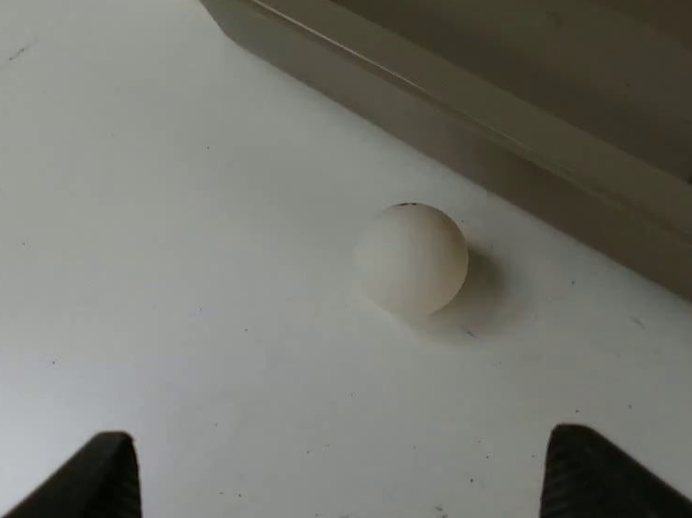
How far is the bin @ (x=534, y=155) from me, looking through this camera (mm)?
About 235 millimetres.
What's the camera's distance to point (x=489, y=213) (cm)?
About 33.1 centimetres.
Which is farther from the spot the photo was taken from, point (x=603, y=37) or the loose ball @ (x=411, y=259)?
Point (x=603, y=37).
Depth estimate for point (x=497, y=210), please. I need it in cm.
About 33.1 centimetres.
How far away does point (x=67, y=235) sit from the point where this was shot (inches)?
About 13.4 inches.
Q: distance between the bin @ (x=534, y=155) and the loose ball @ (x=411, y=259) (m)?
About 0.063 metres.
